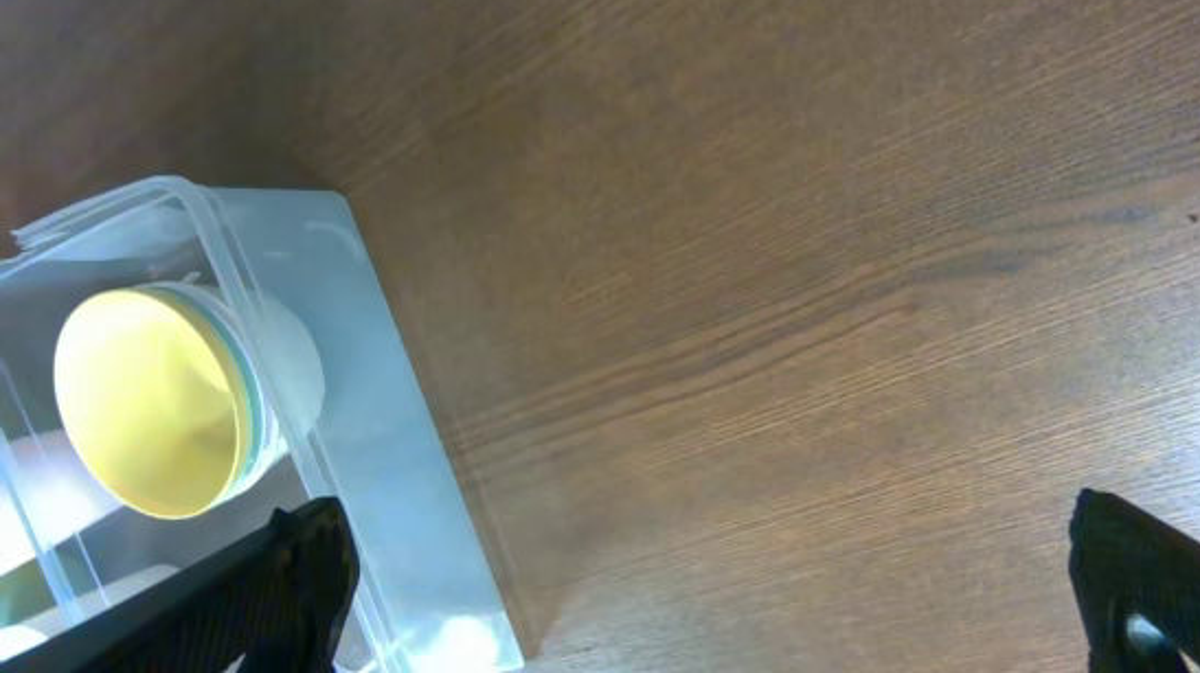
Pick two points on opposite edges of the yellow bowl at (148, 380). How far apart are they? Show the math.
Physical size ≈ 11.7 cm
Edges: (108, 292), (200, 511)
Size in the image = √((200 - 108)² + (511 - 292)²) = 238 px
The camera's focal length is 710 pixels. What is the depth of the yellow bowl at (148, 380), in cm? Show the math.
Depth = focal length · physical size / size in the image = 710 · 11.7 / 238 = 34.9 cm
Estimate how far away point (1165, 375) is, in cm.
28.8
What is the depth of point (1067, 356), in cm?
29.7
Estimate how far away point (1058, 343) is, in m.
0.297
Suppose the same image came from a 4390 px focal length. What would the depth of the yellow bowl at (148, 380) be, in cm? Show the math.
Depth = focal length · physical size / size in the image = 4390 · 11.7 / 238 = 215.8 cm
